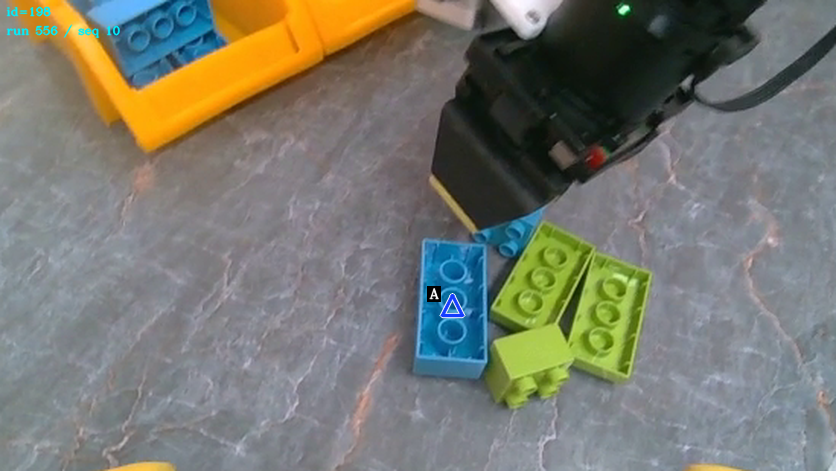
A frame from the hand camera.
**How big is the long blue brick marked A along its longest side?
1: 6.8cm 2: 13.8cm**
1

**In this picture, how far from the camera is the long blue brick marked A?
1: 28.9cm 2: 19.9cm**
1

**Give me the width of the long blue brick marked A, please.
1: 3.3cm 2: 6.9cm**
1

